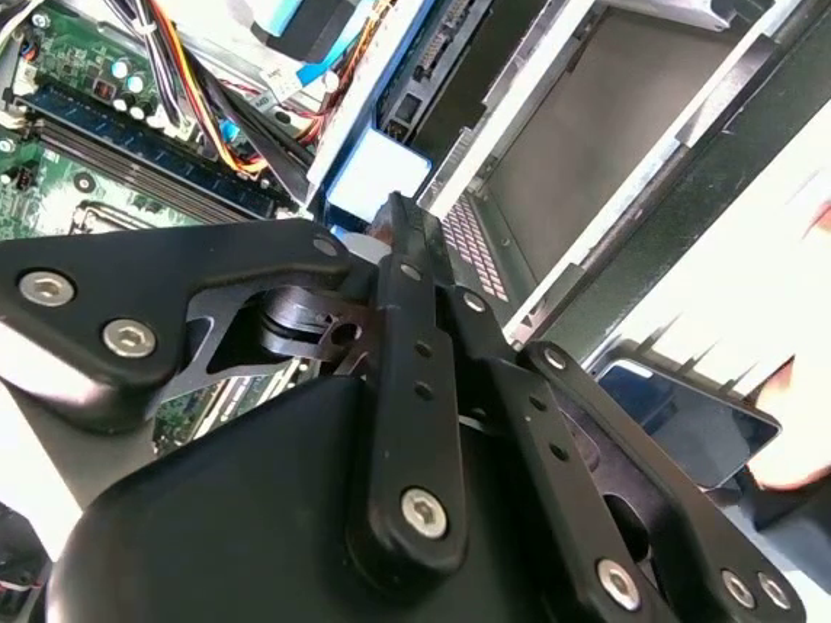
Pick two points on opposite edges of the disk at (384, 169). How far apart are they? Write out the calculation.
Physical size: about 2.7 cm
Opposite edges: (355, 217), (400, 144)
Apparent size = sqrt((400 - 355)^2 + (217 - 144)^2) = 86 px
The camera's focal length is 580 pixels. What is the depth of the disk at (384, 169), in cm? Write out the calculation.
Distance = focal length * physical size / apparent size = 580 * 2.7 / 86 = 18.2 cm
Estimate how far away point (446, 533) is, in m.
0.06
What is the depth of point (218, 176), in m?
0.31
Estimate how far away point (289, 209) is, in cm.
32.2
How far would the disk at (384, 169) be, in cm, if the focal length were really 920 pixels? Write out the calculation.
Distance = focal length * physical size / apparent size = 920 * 2.7 / 86 = 28.9 cm
